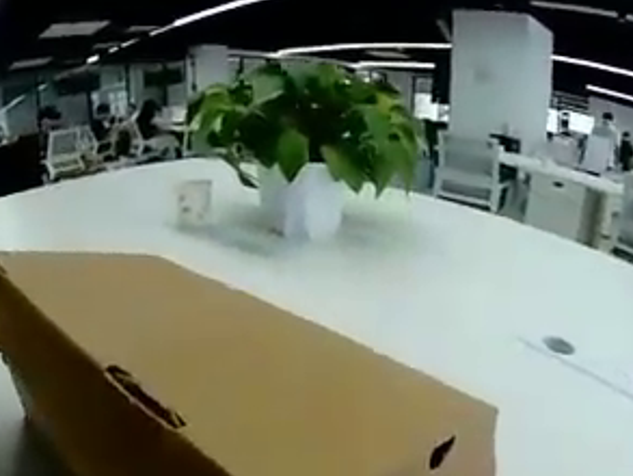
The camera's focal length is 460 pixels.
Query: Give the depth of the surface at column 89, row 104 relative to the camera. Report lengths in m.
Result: 5.82 m
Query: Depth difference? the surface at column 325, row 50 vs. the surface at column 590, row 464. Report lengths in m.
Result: 6.14 m
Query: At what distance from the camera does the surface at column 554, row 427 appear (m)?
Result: 0.32 m
